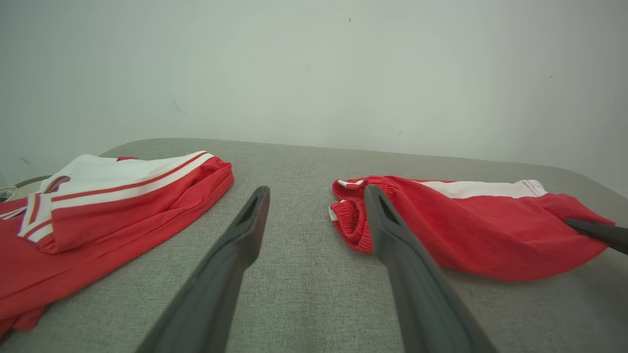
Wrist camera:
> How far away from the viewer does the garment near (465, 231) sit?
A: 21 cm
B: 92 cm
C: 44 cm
A
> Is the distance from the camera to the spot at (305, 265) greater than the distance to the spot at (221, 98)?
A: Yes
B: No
B
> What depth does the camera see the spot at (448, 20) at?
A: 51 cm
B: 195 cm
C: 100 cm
A
